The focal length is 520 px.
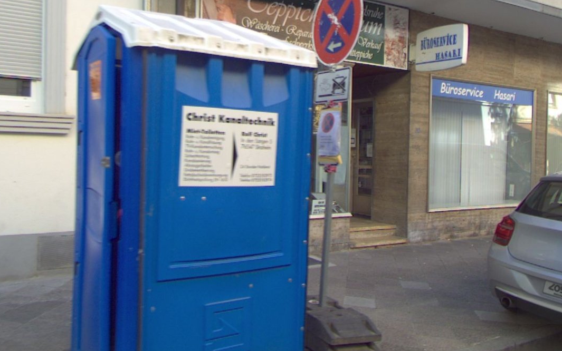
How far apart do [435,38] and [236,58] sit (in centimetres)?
563

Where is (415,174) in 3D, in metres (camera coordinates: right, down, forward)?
(2.09, -0.03, 8.44)

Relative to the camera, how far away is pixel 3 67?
507cm

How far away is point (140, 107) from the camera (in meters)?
2.50

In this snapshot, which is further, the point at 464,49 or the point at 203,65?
the point at 464,49

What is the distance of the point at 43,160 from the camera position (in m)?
5.18

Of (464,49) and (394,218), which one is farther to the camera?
(464,49)

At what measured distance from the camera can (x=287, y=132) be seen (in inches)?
121

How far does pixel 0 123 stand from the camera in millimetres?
4868

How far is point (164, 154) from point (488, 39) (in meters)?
8.27

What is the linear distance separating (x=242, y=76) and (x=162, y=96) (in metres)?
0.50

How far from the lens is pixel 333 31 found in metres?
3.69

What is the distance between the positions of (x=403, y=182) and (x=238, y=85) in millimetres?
5888

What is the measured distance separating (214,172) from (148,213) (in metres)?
0.41

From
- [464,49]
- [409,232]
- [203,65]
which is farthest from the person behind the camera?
[464,49]

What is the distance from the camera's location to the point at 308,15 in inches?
149

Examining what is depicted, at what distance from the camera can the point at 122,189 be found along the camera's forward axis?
2.59 m

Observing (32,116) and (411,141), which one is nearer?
(32,116)

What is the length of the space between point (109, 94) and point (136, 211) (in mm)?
717

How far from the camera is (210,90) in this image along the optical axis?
271cm

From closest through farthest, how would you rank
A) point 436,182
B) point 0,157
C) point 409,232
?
1. point 0,157
2. point 409,232
3. point 436,182

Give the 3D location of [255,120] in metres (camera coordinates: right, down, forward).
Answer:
(-0.14, -0.29, 2.87)

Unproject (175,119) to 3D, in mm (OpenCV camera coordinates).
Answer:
(-537, -276, 2606)
